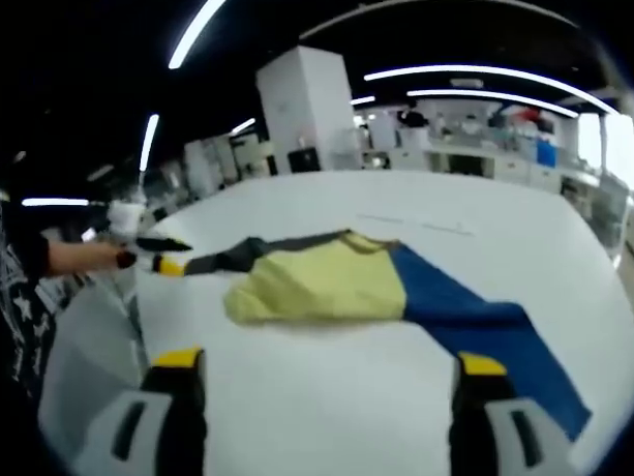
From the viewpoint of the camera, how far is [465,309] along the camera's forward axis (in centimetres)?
19.8

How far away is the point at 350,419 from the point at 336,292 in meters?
0.149

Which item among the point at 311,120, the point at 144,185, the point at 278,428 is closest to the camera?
the point at 278,428

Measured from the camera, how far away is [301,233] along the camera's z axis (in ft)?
1.785

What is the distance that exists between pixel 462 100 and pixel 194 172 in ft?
25.639

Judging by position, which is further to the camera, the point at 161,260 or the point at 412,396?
the point at 161,260

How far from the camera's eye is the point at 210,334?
27.7cm

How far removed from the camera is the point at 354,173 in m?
1.148

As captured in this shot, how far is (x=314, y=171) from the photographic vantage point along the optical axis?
2790 mm

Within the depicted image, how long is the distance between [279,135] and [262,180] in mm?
1691

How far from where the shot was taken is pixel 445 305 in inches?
8.58

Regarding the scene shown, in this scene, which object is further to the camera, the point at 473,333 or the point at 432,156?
the point at 432,156

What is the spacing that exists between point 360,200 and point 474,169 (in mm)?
2887

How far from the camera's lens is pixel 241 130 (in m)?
5.593

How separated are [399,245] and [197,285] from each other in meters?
0.429

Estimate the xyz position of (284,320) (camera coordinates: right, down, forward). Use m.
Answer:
(-0.045, 0.113, 0.282)

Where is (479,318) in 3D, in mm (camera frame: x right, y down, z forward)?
(189, 90, 188)

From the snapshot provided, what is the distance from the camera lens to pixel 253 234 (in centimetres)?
60.8

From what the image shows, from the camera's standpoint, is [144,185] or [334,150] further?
[144,185]

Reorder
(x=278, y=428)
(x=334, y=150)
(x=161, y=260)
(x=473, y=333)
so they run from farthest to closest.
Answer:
(x=334, y=150)
(x=161, y=260)
(x=473, y=333)
(x=278, y=428)

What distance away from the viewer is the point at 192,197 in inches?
203.54

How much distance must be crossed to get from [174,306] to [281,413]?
0.324 metres

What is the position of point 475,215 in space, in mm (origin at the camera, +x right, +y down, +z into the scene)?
(402, -65, 447)
